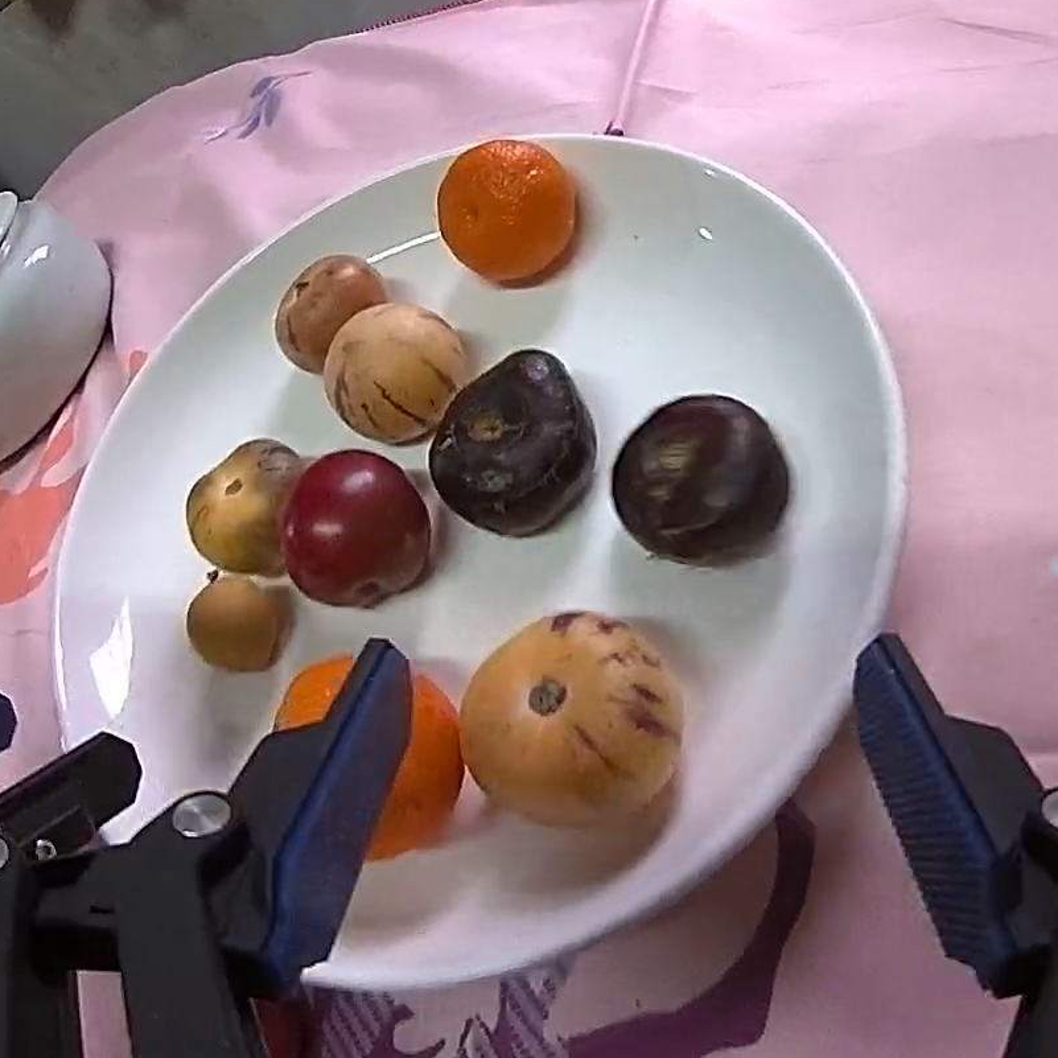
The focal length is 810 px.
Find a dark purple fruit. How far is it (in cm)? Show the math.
Location: (699, 477)
Endpoints: (612, 480), (791, 480)
Size in the image = 791 - 612 = 179 px
True size: about 4.1 cm
Distance = focal length * true size / size in the image = 810 * 4.1 / 179 = 18.6 cm
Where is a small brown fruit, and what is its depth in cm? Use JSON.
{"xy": [237, 622], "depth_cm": 19.2}
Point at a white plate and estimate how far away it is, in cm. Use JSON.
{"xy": [782, 270], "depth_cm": 21.2}
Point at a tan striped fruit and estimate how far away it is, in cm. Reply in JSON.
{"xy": [571, 719], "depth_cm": 14.7}
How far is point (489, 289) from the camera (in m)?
0.264
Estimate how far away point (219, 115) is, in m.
0.394
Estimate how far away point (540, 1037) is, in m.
0.145
